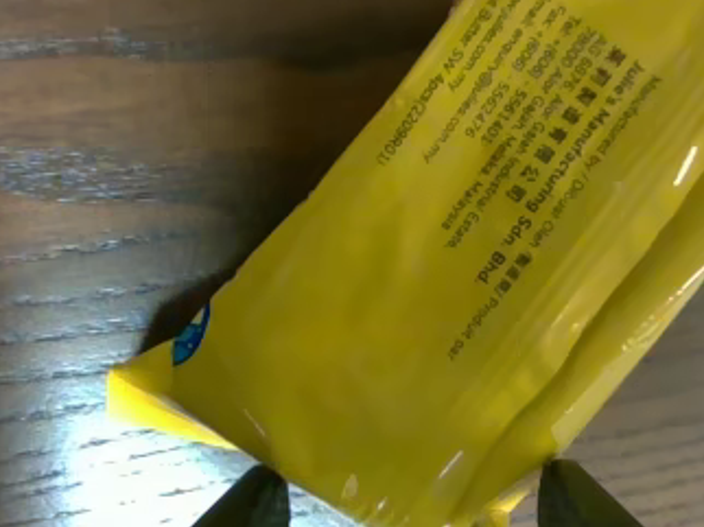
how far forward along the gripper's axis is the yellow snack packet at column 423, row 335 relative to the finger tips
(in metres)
0.007
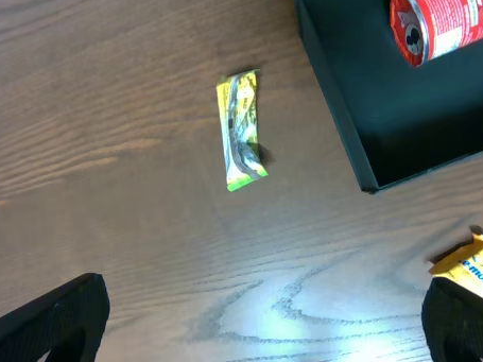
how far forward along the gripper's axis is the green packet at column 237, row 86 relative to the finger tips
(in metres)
0.281
